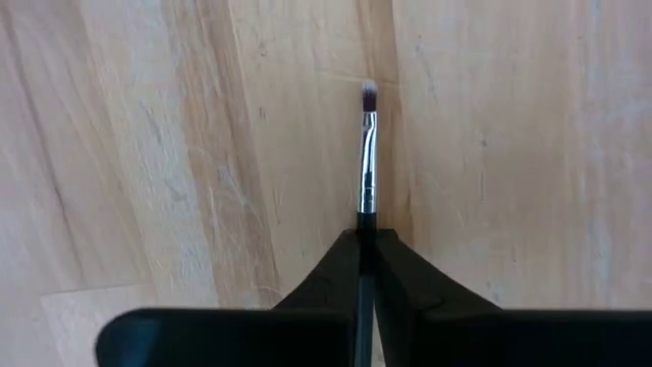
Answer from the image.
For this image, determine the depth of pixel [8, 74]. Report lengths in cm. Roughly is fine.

~9 cm

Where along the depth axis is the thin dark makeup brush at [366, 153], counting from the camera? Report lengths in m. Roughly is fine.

~0.10 m

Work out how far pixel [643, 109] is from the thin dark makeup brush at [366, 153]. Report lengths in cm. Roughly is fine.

~8 cm

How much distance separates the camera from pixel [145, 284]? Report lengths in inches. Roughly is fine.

~4 in

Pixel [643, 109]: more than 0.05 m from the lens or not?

yep

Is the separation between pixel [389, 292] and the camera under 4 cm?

nope

